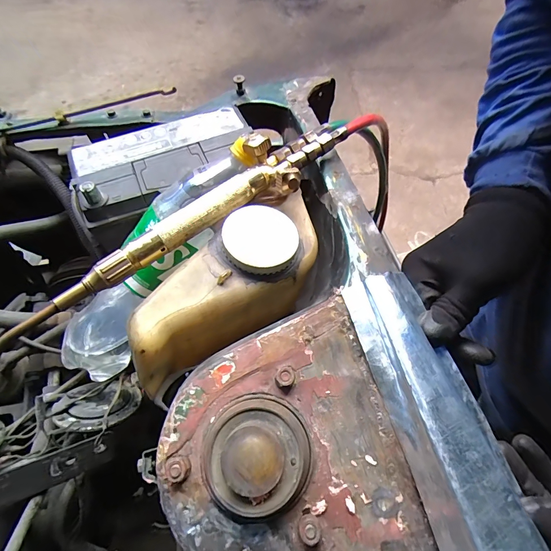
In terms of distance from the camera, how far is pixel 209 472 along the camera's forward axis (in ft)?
0.73

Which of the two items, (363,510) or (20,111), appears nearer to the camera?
(363,510)

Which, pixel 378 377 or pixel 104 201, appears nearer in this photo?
pixel 378 377

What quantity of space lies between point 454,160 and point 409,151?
0.944ft

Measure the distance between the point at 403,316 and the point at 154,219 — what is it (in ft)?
0.86

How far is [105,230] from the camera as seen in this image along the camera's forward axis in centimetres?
40.5

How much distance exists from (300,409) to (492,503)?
12.7 centimetres

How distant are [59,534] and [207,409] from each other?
0.35 m

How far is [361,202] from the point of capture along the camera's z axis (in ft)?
1.15

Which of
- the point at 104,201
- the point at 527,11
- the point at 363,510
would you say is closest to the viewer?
the point at 363,510

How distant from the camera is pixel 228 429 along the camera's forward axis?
23.4cm

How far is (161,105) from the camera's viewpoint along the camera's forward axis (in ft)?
7.88

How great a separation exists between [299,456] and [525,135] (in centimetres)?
30.6

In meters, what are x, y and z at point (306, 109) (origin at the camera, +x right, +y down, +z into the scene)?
(0.041, -0.219, 0.451)

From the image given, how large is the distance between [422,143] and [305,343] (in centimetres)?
230.6

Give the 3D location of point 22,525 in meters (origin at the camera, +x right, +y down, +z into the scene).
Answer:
(-0.231, 0.228, 0.311)

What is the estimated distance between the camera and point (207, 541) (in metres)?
0.23

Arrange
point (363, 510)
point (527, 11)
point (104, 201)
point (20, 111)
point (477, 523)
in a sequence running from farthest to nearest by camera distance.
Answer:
point (20, 111)
point (104, 201)
point (527, 11)
point (363, 510)
point (477, 523)

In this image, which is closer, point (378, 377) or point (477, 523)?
point (477, 523)

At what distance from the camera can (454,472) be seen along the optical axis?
0.21m

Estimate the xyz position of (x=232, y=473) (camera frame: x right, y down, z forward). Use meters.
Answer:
(-0.027, 0.126, 0.217)

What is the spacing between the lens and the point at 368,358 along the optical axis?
0.27 metres

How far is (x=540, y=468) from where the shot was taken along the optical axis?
0.900 ft
